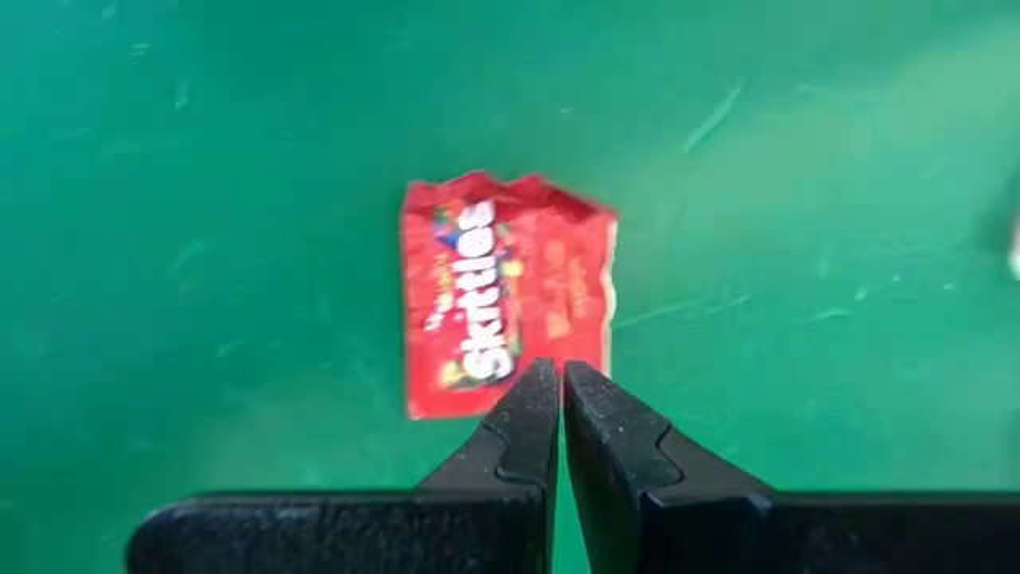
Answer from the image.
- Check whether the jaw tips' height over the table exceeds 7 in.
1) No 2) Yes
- 1
